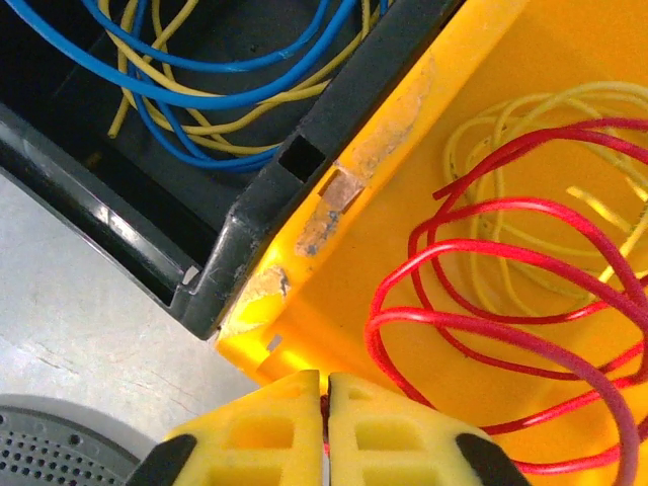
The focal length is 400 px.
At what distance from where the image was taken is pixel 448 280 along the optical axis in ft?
0.486

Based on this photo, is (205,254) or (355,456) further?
(205,254)

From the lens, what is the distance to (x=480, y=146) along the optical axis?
0.473 feet

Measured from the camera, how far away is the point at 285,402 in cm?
7.6

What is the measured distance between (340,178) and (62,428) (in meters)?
0.151

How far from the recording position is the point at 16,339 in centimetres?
15.4

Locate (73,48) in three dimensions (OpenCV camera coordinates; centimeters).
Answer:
(-5.1, -4.1, 8.2)

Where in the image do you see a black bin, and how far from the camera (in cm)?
(101, 132), 14.9 cm

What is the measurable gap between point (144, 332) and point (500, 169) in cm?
14.4

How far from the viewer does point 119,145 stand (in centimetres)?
14.4

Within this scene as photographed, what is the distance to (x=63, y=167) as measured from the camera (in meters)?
0.110

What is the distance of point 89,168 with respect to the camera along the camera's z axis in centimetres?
11.4

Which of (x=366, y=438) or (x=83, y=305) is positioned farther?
(x=83, y=305)

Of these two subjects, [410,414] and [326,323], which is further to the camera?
[326,323]

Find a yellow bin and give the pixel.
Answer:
[547,41]

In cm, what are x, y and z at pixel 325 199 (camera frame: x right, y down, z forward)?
(0.1, -0.8, 7.6)

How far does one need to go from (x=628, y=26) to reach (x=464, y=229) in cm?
9.3

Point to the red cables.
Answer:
[486, 324]

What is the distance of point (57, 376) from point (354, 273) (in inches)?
4.82

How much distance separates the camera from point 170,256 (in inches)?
4.35
